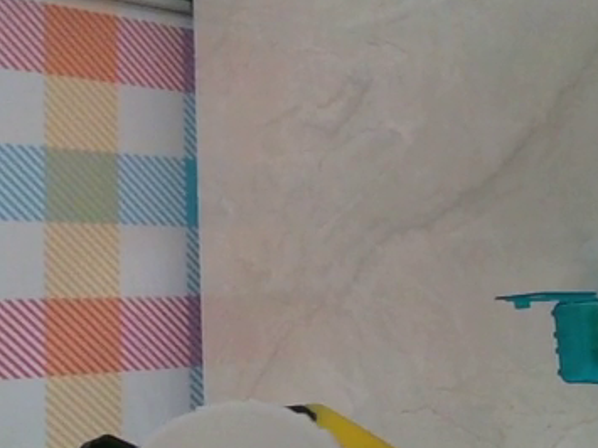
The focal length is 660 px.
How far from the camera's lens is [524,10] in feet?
1.241

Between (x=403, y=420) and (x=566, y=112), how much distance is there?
22.3 cm

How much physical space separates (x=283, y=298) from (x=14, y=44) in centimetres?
44.5

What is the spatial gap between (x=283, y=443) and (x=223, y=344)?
2.023 ft

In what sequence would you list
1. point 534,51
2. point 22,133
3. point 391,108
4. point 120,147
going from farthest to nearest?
point 120,147
point 22,133
point 391,108
point 534,51

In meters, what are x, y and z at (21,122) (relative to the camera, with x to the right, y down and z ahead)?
(-0.317, -0.116, 0.739)

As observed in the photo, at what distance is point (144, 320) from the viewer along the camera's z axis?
2.564 feet

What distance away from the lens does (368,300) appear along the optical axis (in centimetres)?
48.6

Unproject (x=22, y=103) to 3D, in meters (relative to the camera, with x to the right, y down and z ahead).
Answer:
(-0.316, -0.138, 0.743)

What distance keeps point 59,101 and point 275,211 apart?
0.332m

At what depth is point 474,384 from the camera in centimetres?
39.6

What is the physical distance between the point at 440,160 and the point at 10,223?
503mm

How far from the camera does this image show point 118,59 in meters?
0.813

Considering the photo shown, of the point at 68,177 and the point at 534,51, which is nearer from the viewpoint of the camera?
the point at 534,51

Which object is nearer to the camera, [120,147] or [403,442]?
[403,442]

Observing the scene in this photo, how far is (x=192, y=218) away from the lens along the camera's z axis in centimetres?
83.5

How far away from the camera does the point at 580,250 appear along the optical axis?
342 mm

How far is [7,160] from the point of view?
726 mm

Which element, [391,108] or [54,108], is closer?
[391,108]

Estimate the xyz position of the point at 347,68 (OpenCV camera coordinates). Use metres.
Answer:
(0.037, -0.120, 0.519)

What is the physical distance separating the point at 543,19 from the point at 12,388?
2.034 ft

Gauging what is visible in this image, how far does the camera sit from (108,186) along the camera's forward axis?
30.82 inches

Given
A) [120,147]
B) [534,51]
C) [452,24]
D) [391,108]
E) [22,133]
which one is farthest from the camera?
[120,147]
